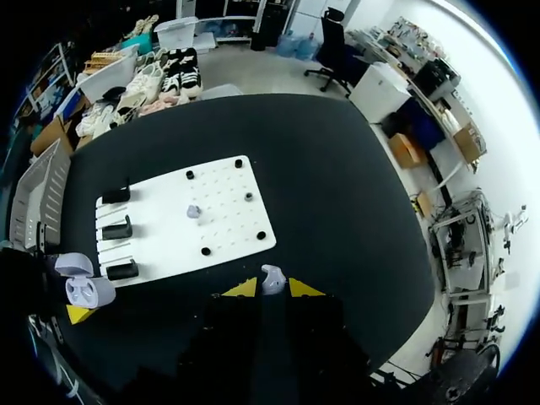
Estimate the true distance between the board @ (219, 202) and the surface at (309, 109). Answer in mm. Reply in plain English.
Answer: I get 322 millimetres.
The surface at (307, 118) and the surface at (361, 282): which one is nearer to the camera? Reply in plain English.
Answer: The surface at (361, 282) is closer.
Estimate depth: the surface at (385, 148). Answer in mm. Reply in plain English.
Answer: The camera is 1632 millimetres from the surface at (385, 148).
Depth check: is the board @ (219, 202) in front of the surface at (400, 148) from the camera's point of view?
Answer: Yes.
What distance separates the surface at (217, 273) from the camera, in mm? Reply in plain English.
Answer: Depth: 231 millimetres.
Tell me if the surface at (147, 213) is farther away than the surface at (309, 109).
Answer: No.
